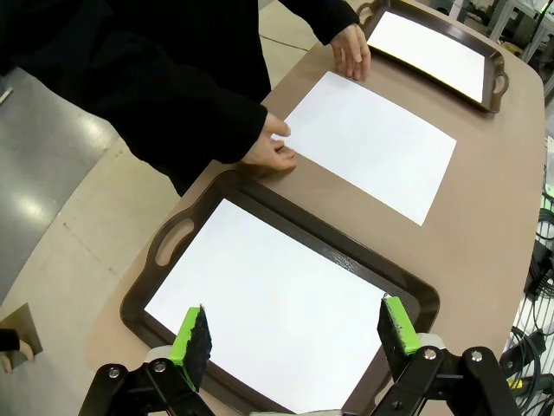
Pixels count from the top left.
Pick the nearer of pixel (269, 262) and pixel (176, 374).
A. pixel (176, 374)
B. pixel (269, 262)
A
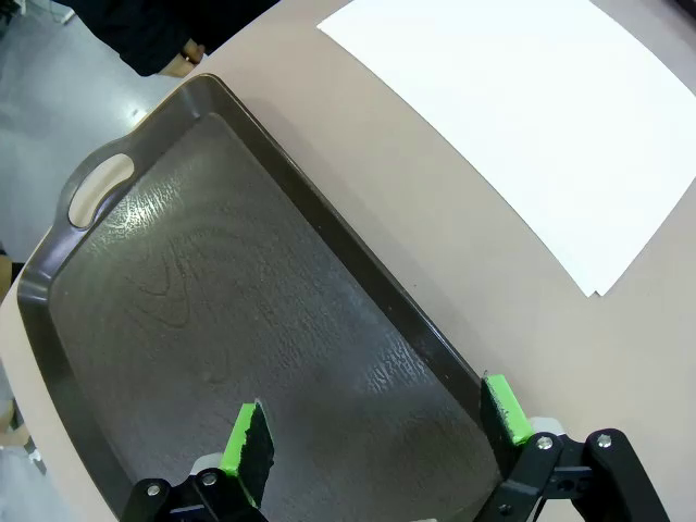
Pick the nearer of pixel (413, 38) and pixel (543, 458).
A. pixel (543, 458)
B. pixel (413, 38)
A
